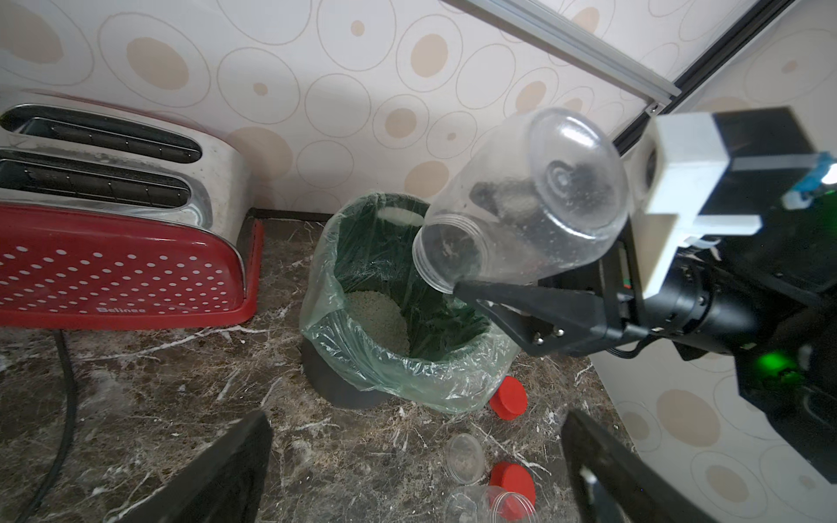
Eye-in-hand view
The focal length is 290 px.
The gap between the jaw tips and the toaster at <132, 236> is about 32.4 cm.
